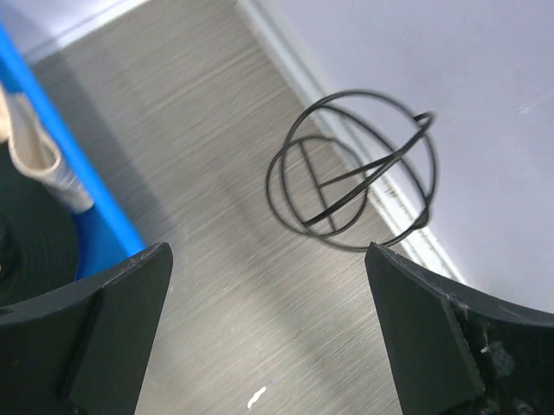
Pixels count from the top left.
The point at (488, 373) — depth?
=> around 6.7cm
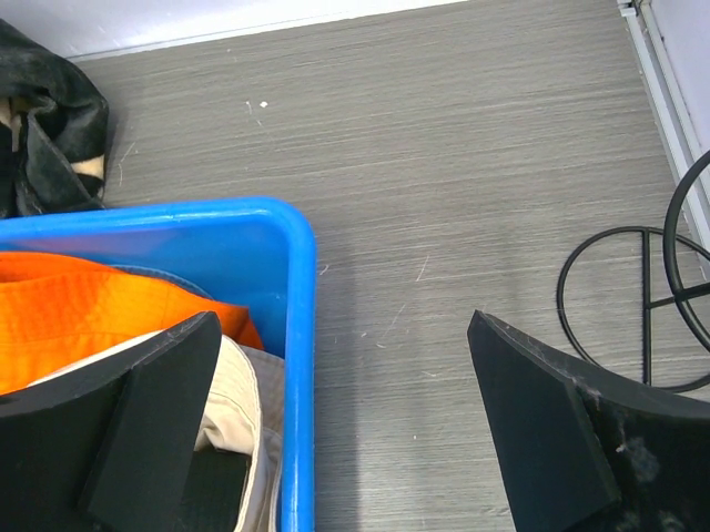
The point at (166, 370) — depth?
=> around 10.8cm
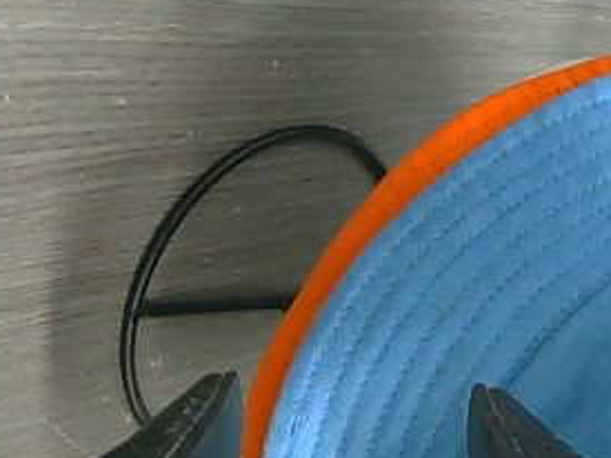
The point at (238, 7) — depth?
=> around 28.9cm
